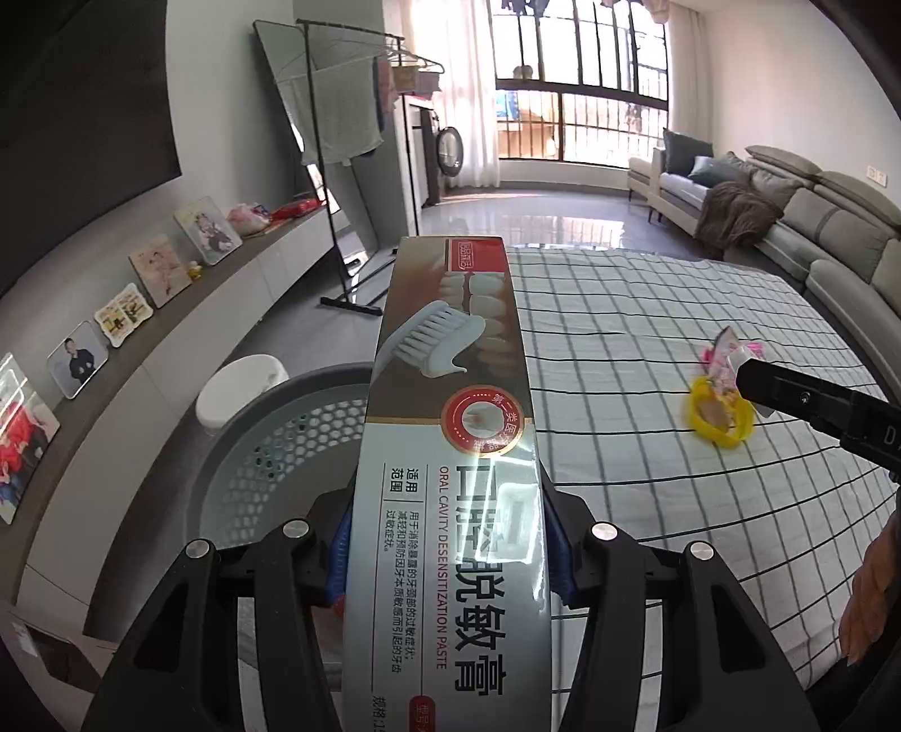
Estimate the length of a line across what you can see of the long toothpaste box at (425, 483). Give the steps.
Actual span ≈ 5.0 cm
Edges: (356, 483), (540, 483)
Span in the image = 540 - 356 = 184 px
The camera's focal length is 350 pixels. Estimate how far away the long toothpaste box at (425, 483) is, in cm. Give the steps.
Distance from the camera = focal length × actual span / span in the image = 350 × 5.0 / 184 = 9.5 cm
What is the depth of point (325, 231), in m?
1.289
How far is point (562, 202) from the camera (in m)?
2.571
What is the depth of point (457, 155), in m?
2.581
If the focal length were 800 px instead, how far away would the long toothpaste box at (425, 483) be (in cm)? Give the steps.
Distance from the camera = focal length × actual span / span in the image = 800 × 5.0 / 184 = 21.7 cm
